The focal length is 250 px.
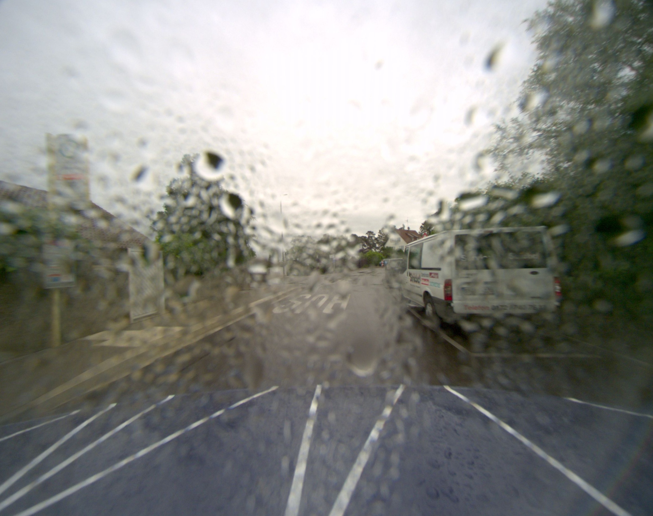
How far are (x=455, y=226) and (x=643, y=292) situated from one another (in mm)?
9275

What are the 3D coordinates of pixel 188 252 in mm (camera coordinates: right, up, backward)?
(-4554, 169, -7997)

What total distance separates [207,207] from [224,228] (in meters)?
0.97

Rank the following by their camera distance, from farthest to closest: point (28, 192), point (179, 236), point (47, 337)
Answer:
point (28, 192), point (179, 236), point (47, 337)

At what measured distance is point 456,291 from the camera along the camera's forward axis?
433cm

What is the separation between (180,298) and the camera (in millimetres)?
7810

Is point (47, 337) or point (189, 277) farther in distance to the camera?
point (189, 277)

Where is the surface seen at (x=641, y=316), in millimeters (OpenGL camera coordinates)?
(5705, -1070, -4641)

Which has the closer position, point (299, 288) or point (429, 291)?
point (429, 291)

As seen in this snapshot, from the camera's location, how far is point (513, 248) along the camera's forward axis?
17.6 feet

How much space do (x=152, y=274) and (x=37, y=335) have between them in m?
2.96

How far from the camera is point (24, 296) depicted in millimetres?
3787

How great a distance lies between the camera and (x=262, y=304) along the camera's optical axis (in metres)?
8.56

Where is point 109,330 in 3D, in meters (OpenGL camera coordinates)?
(-4.74, -1.57, -5.22)

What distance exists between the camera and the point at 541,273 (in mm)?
4229

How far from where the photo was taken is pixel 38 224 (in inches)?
152

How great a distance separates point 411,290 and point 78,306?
288 inches

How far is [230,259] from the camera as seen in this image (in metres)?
11.4

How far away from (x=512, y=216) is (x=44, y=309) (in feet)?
43.8

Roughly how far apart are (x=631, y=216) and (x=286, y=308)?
8.64 metres

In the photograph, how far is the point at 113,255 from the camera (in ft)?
17.8

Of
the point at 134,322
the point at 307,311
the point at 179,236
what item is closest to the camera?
the point at 134,322

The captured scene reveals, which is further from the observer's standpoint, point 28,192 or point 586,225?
point 28,192
